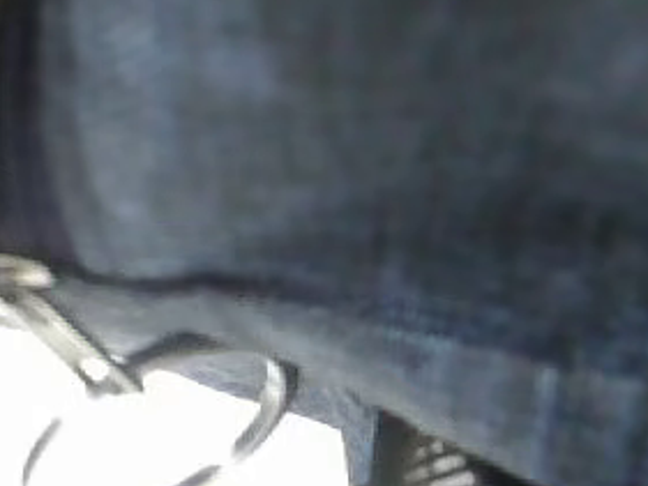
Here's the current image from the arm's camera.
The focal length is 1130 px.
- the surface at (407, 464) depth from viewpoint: 105 millimeters
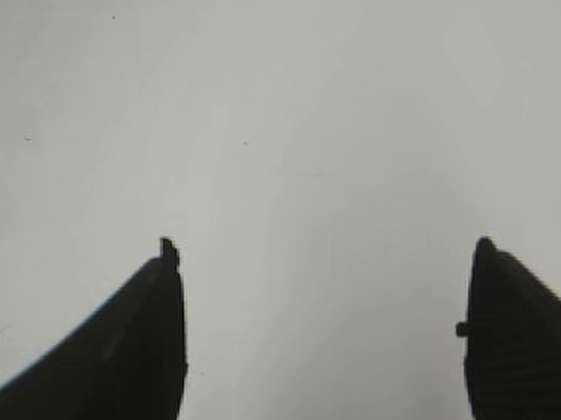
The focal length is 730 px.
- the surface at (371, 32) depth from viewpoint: 445 millimeters
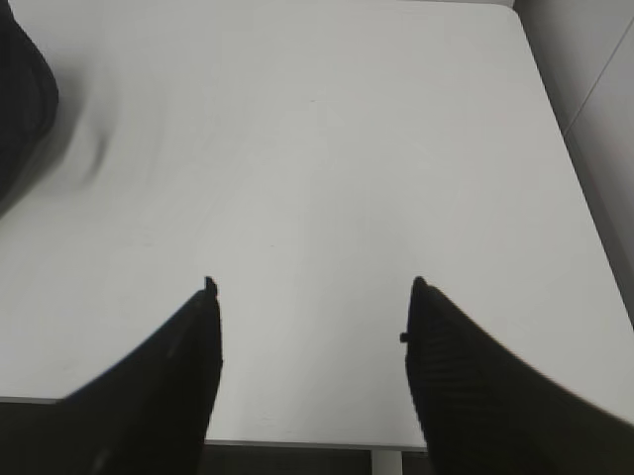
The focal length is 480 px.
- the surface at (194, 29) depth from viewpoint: 656 millimeters
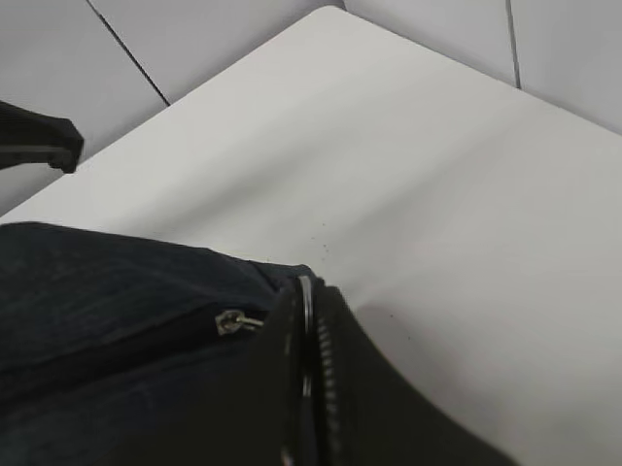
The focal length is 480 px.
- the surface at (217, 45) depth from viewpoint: 708 millimeters
